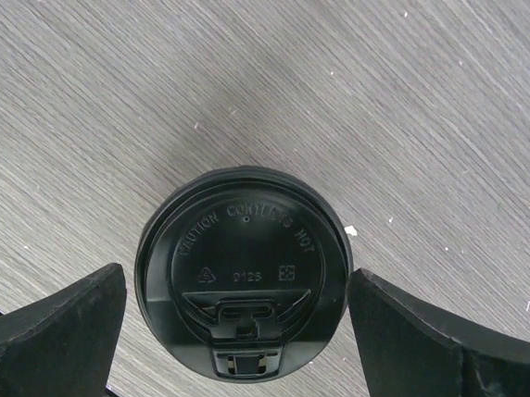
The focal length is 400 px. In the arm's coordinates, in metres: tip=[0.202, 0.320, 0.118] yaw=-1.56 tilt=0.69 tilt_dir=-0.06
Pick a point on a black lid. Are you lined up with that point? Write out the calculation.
Black lid: at (244, 267)
Going straight down, the gripper lands at: (235, 275)
Offset right in the image ≈ 0.003 m
Offset up in the image ≈ 0.004 m
Image right, in the arm's axes = (cos(yaw), sin(yaw)) = (cos(-1.56), sin(-1.56)) = (0.011, -1.000)
Image up, in the arm's axes = (-sin(yaw), cos(yaw)) = (1.000, 0.011)
Move = offset right × image right + offset up × image up = 0.003 × (0.011, -1.000) + 0.004 × (1.000, 0.011) = (0.004, -0.003) m
Target = tip + move = (0.202, 0.320) + (0.004, -0.003) = (0.206, 0.317) m
Distance to move = √(0.004² + (-0.003)²) = 0.005 m
Lined up (within 0.02 m)? 0.005 < 0.02, so yes
